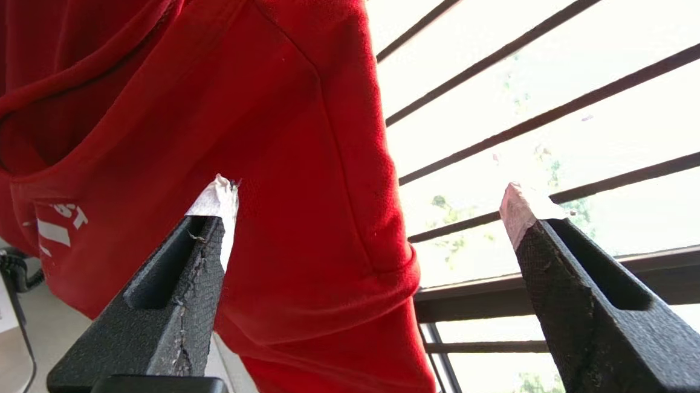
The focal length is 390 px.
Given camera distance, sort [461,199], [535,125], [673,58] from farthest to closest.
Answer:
1. [461,199]
2. [535,125]
3. [673,58]

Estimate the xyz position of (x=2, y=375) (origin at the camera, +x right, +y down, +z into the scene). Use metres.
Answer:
(-0.491, 0.254, 0.536)

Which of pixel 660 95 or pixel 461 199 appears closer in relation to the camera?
pixel 660 95

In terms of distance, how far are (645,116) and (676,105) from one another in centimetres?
3.7

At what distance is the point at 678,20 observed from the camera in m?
0.538

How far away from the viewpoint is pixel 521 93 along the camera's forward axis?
0.695m

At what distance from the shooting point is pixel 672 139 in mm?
571

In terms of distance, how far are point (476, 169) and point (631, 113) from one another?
0.270 metres

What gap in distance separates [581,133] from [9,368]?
0.937 m

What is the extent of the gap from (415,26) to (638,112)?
42.1 cm

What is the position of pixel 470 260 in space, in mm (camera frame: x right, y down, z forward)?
(273, 145, 897)

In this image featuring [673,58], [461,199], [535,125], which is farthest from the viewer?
[461,199]

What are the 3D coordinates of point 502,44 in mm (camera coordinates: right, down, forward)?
(268, -268, 703)

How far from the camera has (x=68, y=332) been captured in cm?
79.0

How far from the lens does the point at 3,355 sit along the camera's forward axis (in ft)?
1.779

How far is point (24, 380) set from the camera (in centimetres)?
54.9

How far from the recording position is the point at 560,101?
0.654 metres

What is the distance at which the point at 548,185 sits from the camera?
700 mm

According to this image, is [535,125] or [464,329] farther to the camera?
[464,329]

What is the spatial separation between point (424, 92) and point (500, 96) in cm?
16.7

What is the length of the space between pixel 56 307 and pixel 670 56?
3.782 ft

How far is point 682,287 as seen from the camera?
58.0 centimetres

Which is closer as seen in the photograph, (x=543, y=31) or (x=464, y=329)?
(x=543, y=31)
